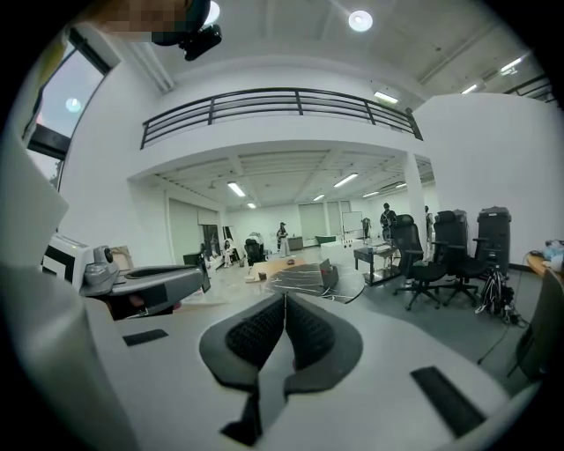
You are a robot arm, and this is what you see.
If you stretched a string from the spot at pixel (170, 202) straight to the pen holder at (330, 275), how long would it be?
4.39 m
how far the table at (295, 280) from the spot at pixel (273, 110)
2.67 m
Given the table at (295, 280) and the spot at pixel (360, 305), return the one farther from the camera.
the spot at pixel (360, 305)
The spot at pixel (174, 221) closer than the pen holder at (330, 275)?
no
Please report the distance between the lens and the spot at pixel (170, 202).
3.13 m
As seen in the photo, which lies farther from the camera: the spot at pixel (368, 119) or the spot at pixel (276, 165)?
the spot at pixel (276, 165)
Could you tell me how far apart the spot at pixel (242, 125) and the spot at pixel (368, 119) really are?
2.53 m
